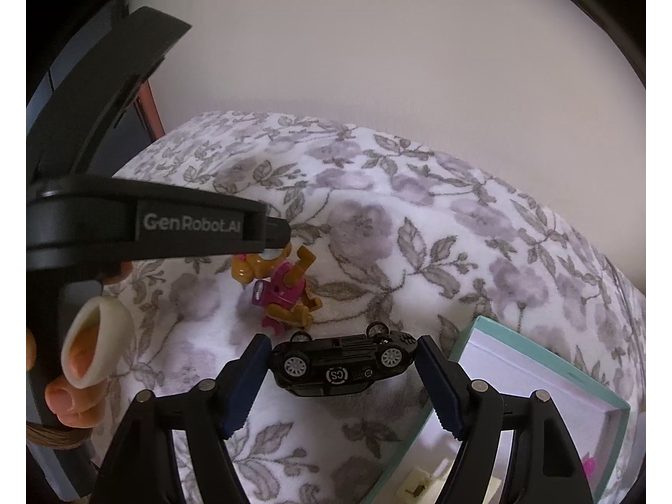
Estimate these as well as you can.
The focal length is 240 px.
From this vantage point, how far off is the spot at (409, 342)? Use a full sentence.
The camera sees the spot at (409, 342) at a depth of 10.7 cm.
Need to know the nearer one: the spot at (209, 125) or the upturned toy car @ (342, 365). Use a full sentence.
When the spot at (209, 125) and the upturned toy car @ (342, 365) are compared by distance to the camera, the closer is the upturned toy car @ (342, 365).
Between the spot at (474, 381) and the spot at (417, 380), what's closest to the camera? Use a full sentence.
Depth-wise, of the spot at (474, 381) and the spot at (417, 380), the nearer is the spot at (474, 381).
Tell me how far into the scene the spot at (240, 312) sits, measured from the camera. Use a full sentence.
The distance from the camera to the spot at (240, 312) comes out to 17.4 cm.
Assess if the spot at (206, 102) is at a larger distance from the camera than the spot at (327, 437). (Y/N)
Y
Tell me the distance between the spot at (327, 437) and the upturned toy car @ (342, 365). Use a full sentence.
A string stretched from the spot at (327, 437) to the upturned toy car @ (342, 365) would measure 6.8 cm.
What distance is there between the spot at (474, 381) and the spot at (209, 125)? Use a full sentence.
The distance from the spot at (474, 381) to the spot at (209, 125) is 66.2 cm.
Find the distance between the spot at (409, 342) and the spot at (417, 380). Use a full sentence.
The 3D distance between the spot at (409, 342) and the spot at (417, 380) comes to 5.4 cm.
